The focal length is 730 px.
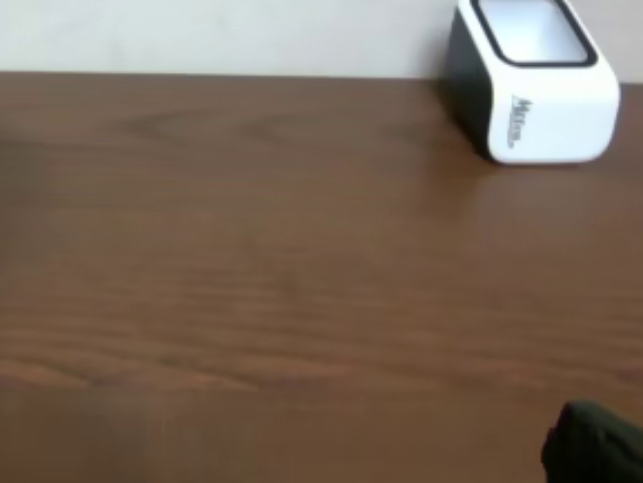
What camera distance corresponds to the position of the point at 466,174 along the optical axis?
498 mm

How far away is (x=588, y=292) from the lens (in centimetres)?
40.9

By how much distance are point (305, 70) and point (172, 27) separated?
12.0cm

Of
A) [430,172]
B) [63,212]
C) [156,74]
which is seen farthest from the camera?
[156,74]

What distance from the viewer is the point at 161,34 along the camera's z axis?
0.578 m

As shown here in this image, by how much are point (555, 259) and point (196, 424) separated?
230 millimetres

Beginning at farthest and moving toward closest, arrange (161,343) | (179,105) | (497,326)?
(179,105) > (497,326) > (161,343)

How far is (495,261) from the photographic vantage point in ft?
1.380

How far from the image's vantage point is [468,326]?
1.226 feet

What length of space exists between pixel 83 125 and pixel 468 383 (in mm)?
316

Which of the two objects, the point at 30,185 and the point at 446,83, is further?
the point at 446,83

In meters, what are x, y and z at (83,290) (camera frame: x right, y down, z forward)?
(-0.121, 0.025, 0.356)

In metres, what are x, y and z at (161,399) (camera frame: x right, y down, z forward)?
(-0.069, 0.068, 0.308)

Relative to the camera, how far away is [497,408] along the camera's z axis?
333 mm

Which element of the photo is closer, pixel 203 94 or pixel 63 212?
pixel 63 212

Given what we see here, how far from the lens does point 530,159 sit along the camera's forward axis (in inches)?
20.53

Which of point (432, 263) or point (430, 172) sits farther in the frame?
point (430, 172)

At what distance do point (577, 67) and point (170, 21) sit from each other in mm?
305

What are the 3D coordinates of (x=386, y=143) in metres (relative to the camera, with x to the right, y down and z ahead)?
(0.043, -0.070, 0.522)

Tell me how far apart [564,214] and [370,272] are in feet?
0.468

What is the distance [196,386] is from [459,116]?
1.104 ft

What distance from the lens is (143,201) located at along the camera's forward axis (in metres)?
0.426

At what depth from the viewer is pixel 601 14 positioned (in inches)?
25.00
